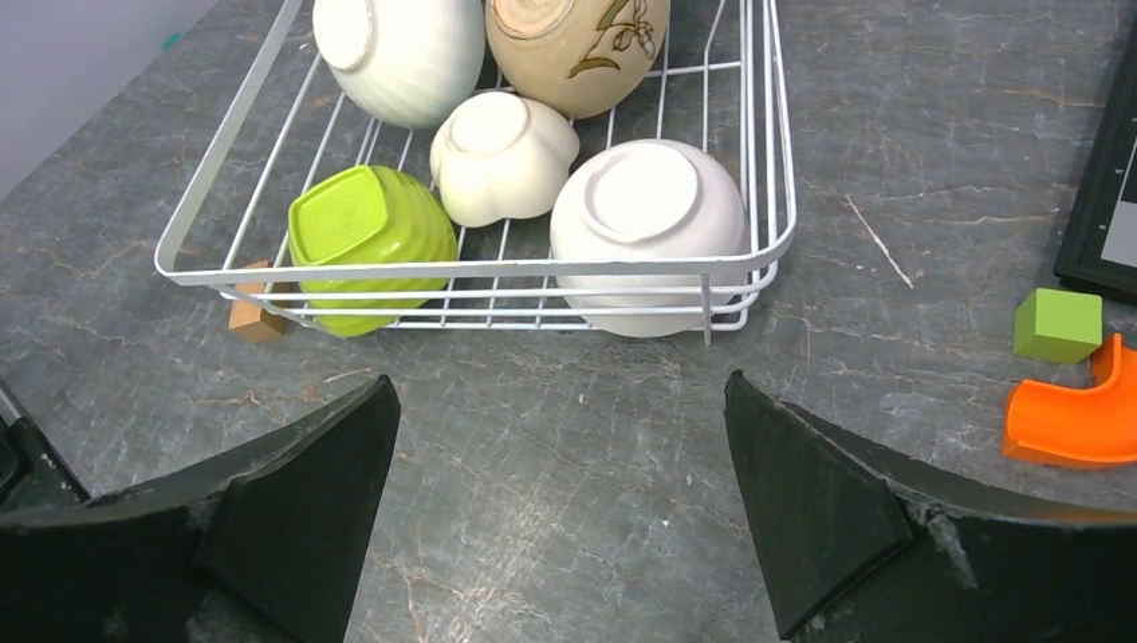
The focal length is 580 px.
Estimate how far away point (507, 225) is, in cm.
36.0
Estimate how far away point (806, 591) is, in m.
0.099
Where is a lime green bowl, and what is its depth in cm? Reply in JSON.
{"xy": [369, 217], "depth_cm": 32.6}
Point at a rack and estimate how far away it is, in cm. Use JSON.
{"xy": [495, 247], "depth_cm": 38.2}
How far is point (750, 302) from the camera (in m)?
0.269
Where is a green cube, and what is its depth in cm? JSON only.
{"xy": [1055, 315], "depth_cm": 25.9}
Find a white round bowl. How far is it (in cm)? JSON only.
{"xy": [649, 201], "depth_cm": 27.9}
